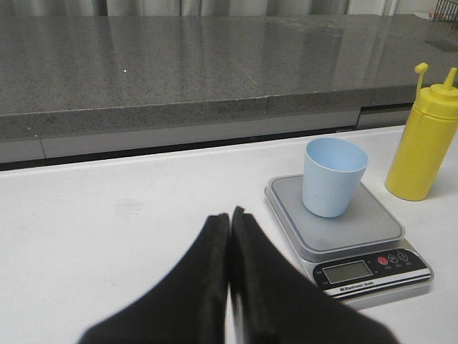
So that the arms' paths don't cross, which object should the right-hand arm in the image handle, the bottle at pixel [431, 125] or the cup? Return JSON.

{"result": "the bottle"}

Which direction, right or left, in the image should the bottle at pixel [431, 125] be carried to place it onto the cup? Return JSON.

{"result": "left"}

